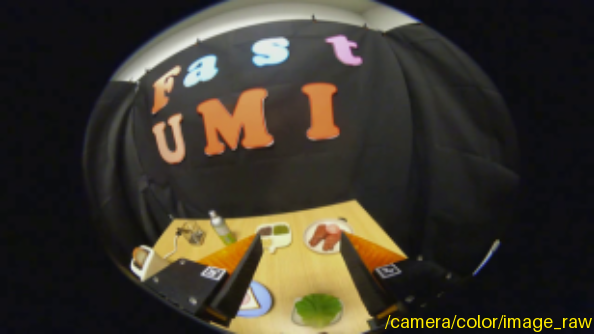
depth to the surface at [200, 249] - 49.7 cm
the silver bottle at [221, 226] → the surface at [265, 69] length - 82.4 cm
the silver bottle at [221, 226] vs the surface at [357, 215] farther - the surface at [357, 215]
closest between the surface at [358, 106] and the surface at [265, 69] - the surface at [265, 69]
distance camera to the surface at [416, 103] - 61.8 cm
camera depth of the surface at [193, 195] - 79.0 cm
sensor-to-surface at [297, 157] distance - 72.7 cm
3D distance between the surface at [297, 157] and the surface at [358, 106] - 42.5 cm
